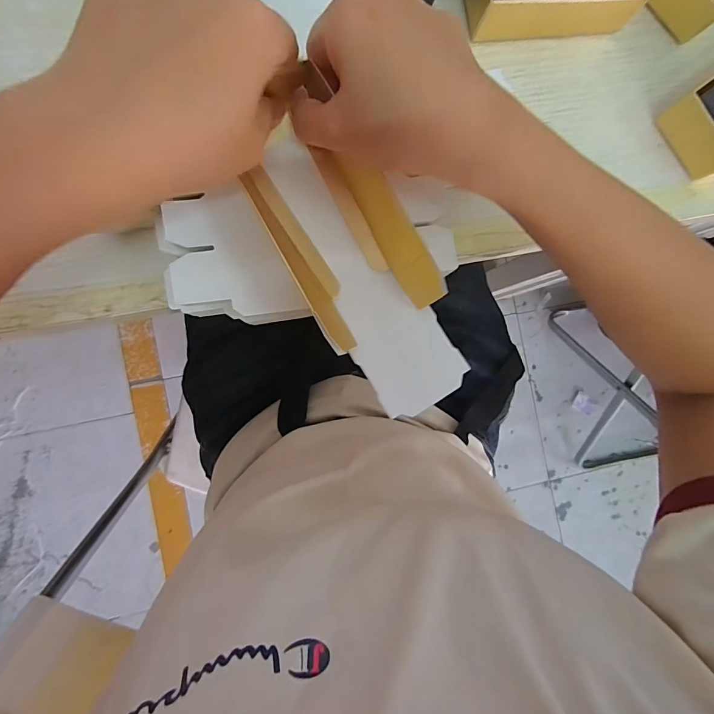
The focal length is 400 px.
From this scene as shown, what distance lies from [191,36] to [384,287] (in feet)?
0.439

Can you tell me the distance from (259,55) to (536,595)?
271 mm

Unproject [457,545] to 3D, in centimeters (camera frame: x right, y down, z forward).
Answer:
(5.7, 10.6, 22.2)

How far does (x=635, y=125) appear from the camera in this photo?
292 millimetres

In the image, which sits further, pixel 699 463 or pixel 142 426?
pixel 142 426

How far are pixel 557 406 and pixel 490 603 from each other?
988mm

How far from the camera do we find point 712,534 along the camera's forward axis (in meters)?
0.179

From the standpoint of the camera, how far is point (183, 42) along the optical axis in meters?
0.140

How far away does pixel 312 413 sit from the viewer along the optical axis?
356mm

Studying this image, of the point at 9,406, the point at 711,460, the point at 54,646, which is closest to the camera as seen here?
the point at 711,460

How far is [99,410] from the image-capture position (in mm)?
943

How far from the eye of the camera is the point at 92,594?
89.2 cm

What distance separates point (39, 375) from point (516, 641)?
3.508ft

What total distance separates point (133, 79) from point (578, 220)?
177 mm

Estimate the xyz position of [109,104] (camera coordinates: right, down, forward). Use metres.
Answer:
(-0.080, -0.081, 0.128)

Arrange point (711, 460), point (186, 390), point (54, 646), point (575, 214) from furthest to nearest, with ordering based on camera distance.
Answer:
point (186, 390), point (54, 646), point (711, 460), point (575, 214)

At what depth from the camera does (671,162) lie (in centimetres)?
29.3

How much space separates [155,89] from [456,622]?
25.2 centimetres

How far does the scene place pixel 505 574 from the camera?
20.5 cm

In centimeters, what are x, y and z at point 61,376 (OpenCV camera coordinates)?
(-67.3, 4.4, 90.8)

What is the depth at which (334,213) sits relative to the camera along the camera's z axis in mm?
225

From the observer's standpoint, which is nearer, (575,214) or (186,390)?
(575,214)
